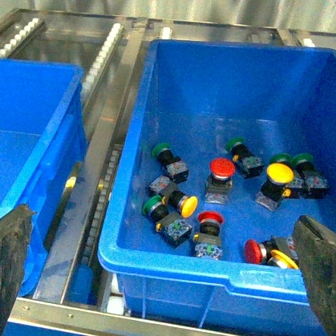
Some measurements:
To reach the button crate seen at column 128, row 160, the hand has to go left.
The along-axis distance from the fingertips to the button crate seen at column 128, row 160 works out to 255 mm.
